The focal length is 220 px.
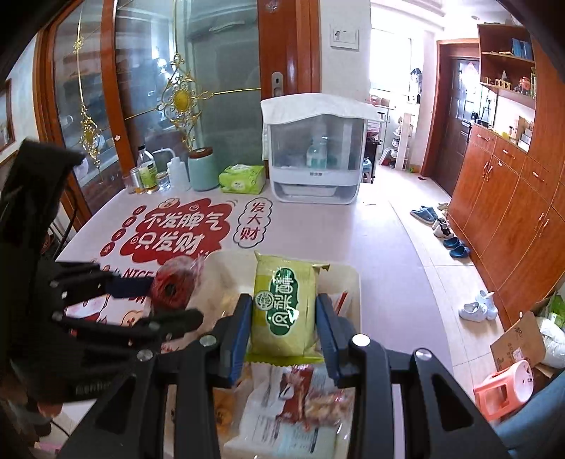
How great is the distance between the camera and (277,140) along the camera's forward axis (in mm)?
486

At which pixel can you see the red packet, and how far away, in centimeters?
(177, 282), 13.8 centimeters

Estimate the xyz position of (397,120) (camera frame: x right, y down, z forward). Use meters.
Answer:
(1.617, -1.739, 2.389)

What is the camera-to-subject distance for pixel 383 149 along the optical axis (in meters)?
2.699

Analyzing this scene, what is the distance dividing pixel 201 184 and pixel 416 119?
2.986 metres

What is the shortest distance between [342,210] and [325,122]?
0.790ft

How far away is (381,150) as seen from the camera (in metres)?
2.707

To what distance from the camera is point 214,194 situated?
0.662 meters

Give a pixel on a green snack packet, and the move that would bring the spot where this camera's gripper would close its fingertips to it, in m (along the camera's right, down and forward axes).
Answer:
(286,307), offset (0.001, -0.002, -0.019)

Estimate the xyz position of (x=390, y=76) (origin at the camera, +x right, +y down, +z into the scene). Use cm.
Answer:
(149.2, -232.4, 204.6)

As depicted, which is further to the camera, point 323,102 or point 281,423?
point 323,102

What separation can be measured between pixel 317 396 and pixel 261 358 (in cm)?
15.6

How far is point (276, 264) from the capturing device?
121 millimetres

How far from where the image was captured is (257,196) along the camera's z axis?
2.093ft

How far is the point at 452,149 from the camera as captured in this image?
1.907 meters

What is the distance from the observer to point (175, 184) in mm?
691

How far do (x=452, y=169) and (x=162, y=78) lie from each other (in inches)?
117.39

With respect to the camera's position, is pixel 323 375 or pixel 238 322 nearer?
pixel 238 322

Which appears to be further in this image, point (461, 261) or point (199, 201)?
point (461, 261)
